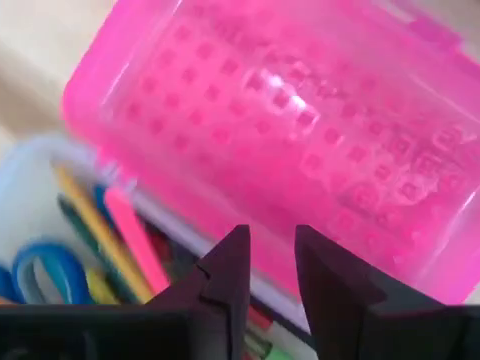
The left/right gap between the gripper fingers and the yellow pencil at pixel [75, 193] measures 9.9 cm left.
In the gripper's forward direction, the gap from the tips to the yellow pencil at pixel [75, 193] measures 6.3 cm.
